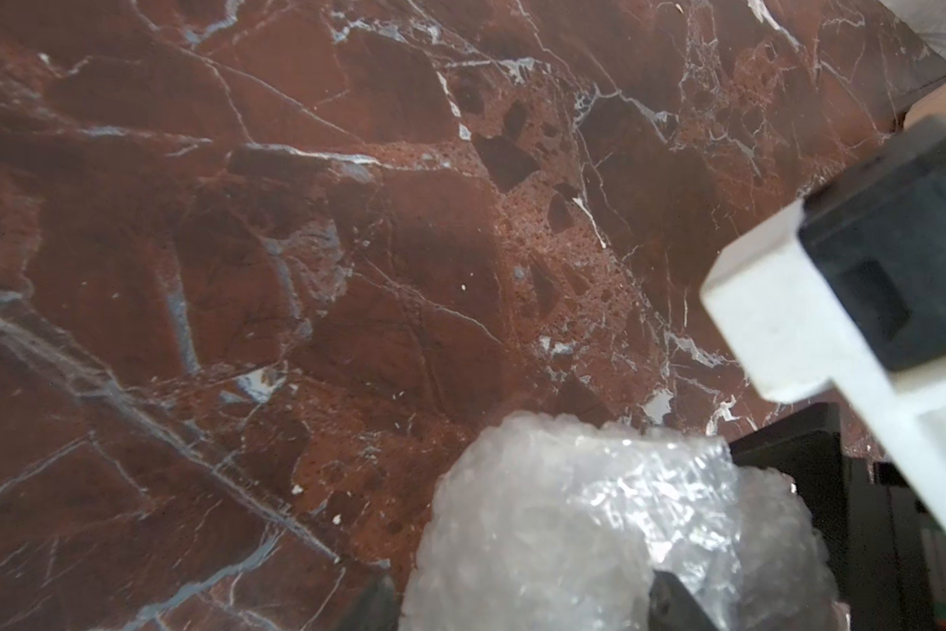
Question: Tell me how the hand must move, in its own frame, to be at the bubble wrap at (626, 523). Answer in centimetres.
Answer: 2.5 centimetres to the right, 0.0 centimetres up and 1.8 centimetres forward in the hand's frame.

